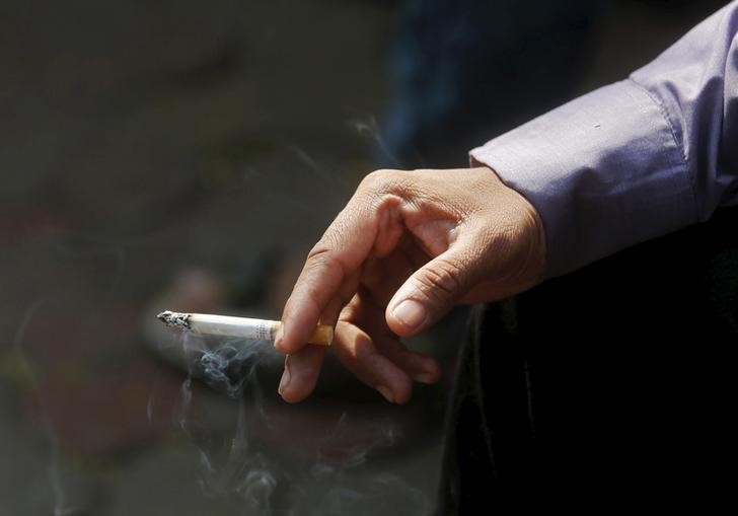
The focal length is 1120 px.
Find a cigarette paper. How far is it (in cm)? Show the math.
Position in the image: (236, 326)
Edges: (157, 316), (331, 337)
Size in pixels = √((331 - 157)² + (337 - 316)²) = 175 px
Real size ≈ 7.4 cm
Depth = focal length · real size / size in pixels = 1120 · 7.4 / 175 = 47.4 cm
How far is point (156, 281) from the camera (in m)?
0.643
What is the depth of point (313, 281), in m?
0.465
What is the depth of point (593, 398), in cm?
50.3
